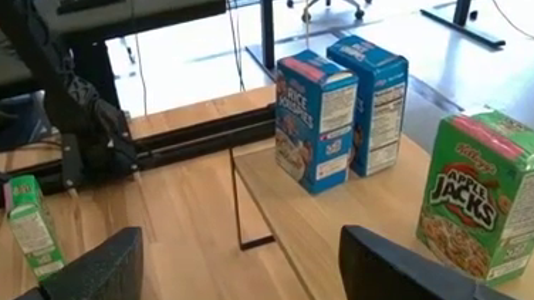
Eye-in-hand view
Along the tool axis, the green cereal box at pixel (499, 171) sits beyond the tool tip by 7.2 in.
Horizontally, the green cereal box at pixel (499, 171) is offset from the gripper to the right.
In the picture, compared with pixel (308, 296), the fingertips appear higher.
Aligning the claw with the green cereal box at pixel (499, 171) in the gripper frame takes 7.2 in right and 2.1 in down.
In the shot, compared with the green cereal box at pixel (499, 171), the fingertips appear lower.
